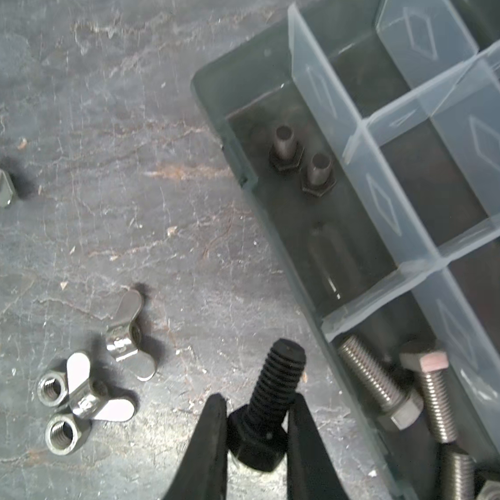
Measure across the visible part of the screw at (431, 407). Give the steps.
Physical size ≈ 5.1 cm
Edges: (423, 351), (437, 441)
Size in pixels = √((437 - 423)² + (441 - 351)²) = 91 px
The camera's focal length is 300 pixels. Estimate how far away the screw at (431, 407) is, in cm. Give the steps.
Distance = focal length × physical size / size in pixels = 300 × 5.1 / 91 = 16.8 cm
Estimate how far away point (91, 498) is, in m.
0.20
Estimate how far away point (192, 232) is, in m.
0.21
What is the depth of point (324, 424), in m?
0.19
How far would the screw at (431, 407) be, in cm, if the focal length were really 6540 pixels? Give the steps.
Distance = focal length × physical size / size in pixels = 6540 × 5.1 / 91 = 366.5 cm
